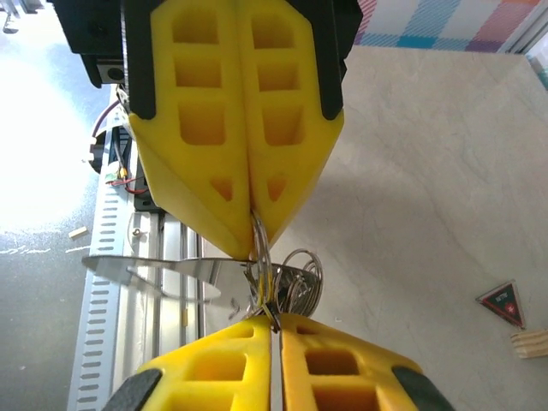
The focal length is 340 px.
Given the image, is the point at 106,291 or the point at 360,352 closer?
the point at 360,352

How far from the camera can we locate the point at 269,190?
0.078 meters

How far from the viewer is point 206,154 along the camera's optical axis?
0.074m

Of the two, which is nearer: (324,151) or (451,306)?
(324,151)

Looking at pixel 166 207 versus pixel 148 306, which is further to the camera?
pixel 148 306

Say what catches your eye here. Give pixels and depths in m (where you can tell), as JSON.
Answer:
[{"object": "tiny keys", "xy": [304, 289]}, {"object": "silvery oval metal keyring", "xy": [262, 257]}, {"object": "slotted metal rail", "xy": [98, 342], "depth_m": 0.371}]

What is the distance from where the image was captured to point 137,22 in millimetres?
75

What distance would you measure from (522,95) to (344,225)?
0.513 m

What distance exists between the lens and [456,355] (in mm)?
419

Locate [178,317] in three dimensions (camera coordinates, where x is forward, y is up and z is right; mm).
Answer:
(394, -130, -108)

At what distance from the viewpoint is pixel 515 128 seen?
624 mm

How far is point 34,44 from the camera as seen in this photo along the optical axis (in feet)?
1.802

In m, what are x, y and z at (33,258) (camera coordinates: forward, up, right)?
(0.400, -0.062, -0.283)

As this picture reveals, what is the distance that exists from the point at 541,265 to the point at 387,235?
0.241 m

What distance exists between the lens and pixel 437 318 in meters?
0.437

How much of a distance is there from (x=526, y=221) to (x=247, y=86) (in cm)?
61.3

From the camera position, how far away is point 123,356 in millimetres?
368

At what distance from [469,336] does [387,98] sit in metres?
0.411
